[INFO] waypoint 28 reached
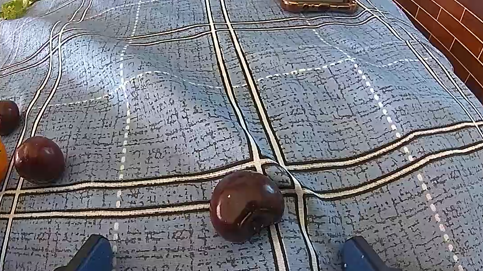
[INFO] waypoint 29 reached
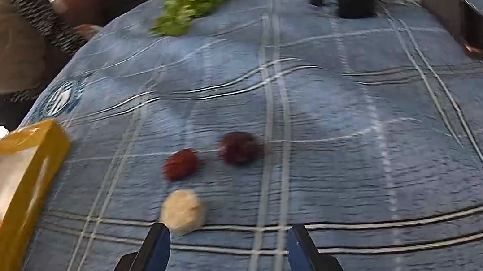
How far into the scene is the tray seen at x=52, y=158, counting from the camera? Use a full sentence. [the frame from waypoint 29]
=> From where the picture was taken, the tray seen at x=52, y=158 is about 28 cm away.
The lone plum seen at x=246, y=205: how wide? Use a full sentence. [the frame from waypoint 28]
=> The real width of the lone plum seen at x=246, y=205 is roughly 3 cm.
